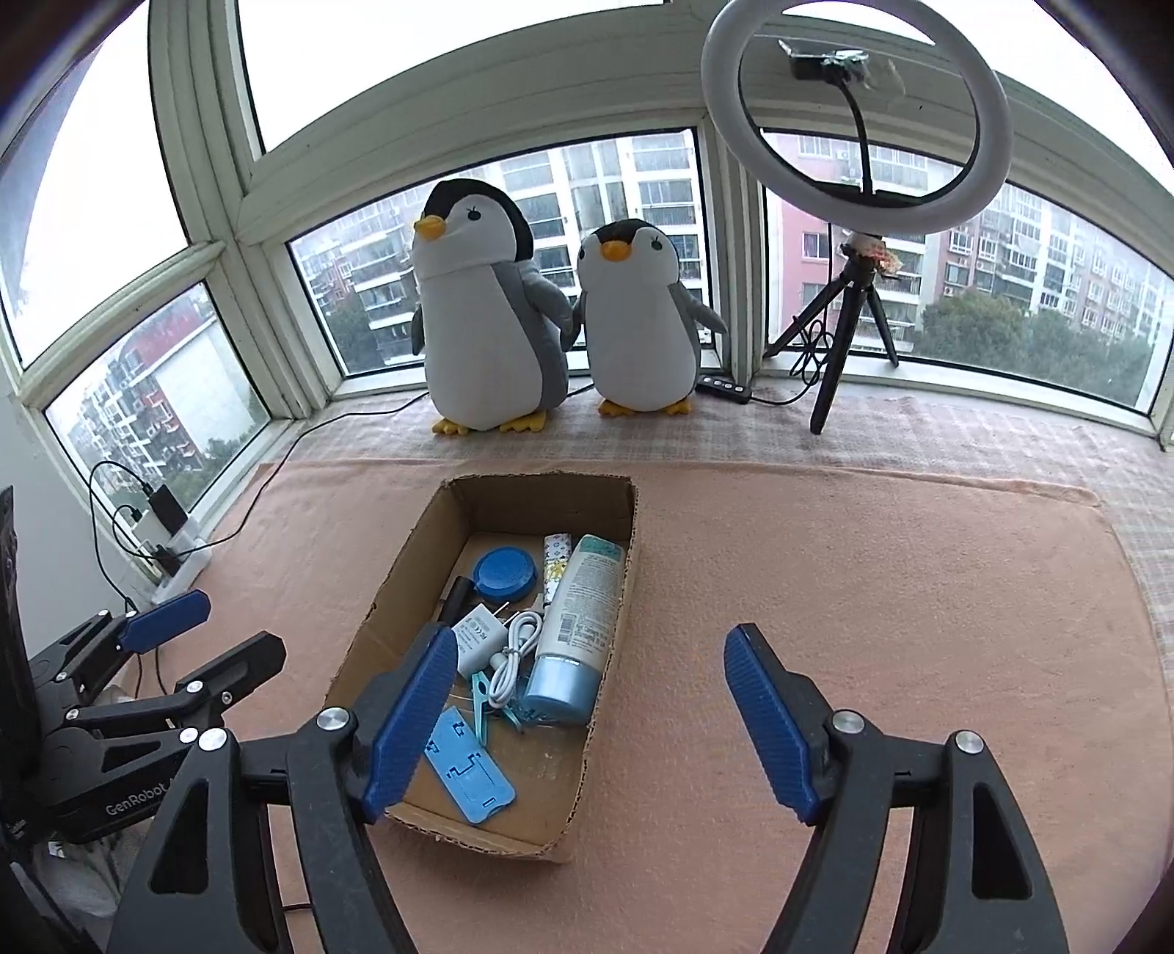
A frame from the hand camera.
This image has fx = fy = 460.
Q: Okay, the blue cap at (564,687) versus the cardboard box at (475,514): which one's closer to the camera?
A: The blue cap
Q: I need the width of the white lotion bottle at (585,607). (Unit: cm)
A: 4.3 centimetres
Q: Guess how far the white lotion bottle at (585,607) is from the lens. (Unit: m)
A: 0.284 metres
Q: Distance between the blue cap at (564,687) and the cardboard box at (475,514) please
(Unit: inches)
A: 7.7 inches
